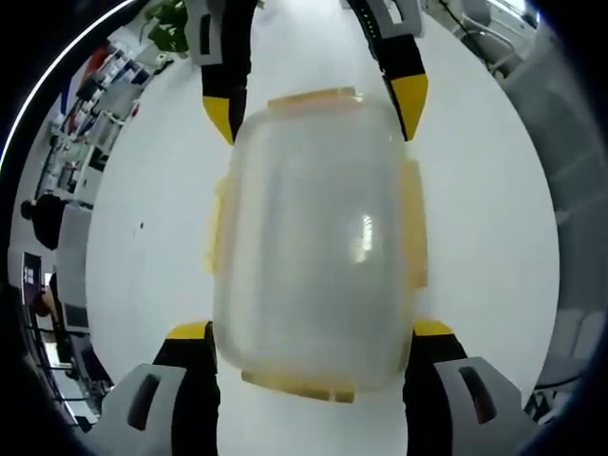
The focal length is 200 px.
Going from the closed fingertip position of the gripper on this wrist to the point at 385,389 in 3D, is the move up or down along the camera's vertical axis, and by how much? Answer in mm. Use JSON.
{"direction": "down", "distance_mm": 83}

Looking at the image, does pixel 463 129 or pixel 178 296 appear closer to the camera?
pixel 463 129

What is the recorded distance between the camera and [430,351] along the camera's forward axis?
0.206ft

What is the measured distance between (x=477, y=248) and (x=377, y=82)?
0.694 ft

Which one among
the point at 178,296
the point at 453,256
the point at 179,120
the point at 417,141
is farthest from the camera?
the point at 179,120

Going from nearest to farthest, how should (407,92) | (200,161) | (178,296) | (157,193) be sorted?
(407,92) → (178,296) → (200,161) → (157,193)

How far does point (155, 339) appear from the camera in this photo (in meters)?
0.20

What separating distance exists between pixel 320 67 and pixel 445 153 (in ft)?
0.66

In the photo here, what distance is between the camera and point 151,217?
0.25 metres

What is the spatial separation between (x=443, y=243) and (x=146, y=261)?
0.37 m

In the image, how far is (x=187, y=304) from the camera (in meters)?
0.19

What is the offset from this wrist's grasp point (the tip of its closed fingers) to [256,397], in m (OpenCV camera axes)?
(-0.051, 0.123, 0.024)

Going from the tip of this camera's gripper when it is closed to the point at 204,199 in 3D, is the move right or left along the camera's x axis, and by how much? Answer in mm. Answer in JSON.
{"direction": "left", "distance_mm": 121}

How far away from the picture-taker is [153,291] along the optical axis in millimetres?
215

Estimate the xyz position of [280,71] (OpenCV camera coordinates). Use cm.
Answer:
(-4.3, -23.8, 23.6)

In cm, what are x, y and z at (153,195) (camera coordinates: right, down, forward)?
(-25.8, -5.6, 25.7)

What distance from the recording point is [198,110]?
0.901 feet

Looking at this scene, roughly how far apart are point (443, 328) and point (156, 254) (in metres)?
0.32

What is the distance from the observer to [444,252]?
0.447 feet

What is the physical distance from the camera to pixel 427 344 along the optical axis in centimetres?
6.8

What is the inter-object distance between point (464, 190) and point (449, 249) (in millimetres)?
56

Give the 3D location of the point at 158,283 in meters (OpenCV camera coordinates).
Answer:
(-0.209, 0.076, 0.214)

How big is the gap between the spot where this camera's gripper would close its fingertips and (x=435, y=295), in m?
0.10

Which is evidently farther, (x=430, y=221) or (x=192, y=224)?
(x=192, y=224)

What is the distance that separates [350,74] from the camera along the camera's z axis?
199 millimetres

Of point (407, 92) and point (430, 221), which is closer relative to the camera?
point (407, 92)

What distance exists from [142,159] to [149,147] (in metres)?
0.03
